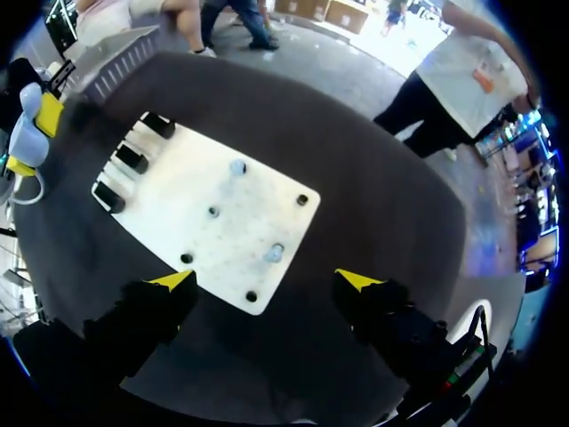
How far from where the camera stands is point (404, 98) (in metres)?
0.535

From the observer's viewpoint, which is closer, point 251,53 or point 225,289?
point 225,289

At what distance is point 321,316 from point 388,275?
0.355 feet

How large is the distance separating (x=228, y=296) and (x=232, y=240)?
0.062m

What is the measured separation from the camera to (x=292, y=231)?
205mm

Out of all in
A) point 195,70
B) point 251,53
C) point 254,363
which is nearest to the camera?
point 254,363

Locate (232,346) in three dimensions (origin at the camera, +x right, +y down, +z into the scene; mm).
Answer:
(-48, 162, 172)

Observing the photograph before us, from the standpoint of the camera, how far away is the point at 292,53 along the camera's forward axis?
1337mm

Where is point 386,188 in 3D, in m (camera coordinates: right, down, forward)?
(0.165, -0.029, 0.239)

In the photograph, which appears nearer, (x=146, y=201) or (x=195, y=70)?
(x=146, y=201)

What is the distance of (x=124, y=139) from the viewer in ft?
0.693

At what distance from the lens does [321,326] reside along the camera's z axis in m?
0.188

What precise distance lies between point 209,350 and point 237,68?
1.438ft

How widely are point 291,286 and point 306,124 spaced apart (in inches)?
8.44

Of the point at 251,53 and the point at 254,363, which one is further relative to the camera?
the point at 251,53

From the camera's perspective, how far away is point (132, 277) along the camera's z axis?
17.6cm

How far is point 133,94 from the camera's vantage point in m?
0.237

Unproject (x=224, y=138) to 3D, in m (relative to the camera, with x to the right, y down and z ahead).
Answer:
(-0.064, -0.092, 0.231)

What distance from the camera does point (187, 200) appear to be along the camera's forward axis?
202 millimetres

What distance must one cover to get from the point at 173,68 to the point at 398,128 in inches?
35.33

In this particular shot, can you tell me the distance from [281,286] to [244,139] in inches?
7.36

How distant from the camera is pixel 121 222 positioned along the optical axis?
0.187 m

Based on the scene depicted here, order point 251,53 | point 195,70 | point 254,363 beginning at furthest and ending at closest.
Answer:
point 251,53 → point 195,70 → point 254,363
